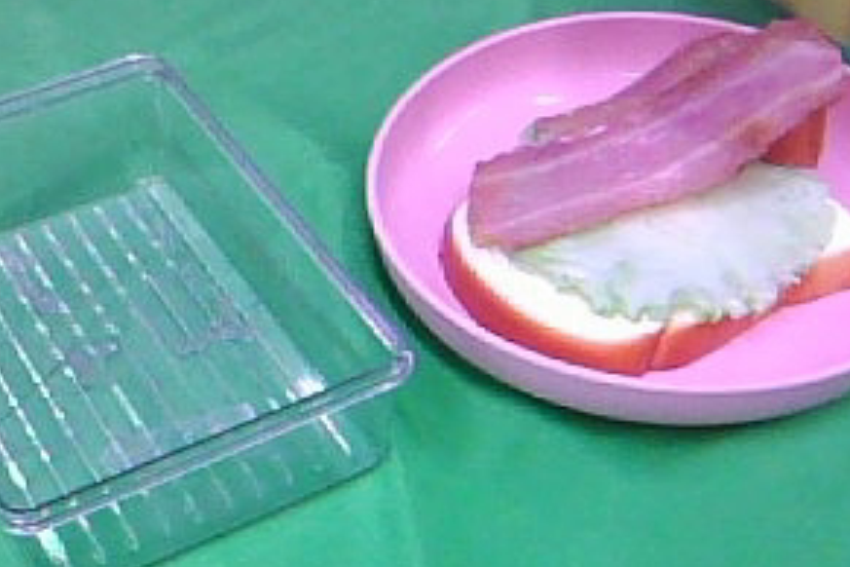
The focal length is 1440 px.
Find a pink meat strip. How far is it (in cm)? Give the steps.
Location: (670, 135)
Opposite edges: (474, 235), (833, 44)
Apparent size = √((833 − 474)² + (235 − 44)²) = 407 px
True size ≈ 14.5 cm
Distance from the camera = focal length × true size / apparent size = 1440 × 14.5 / 407 = 51.3 cm
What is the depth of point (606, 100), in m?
0.527
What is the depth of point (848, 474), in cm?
46.3
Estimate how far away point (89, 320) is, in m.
0.519
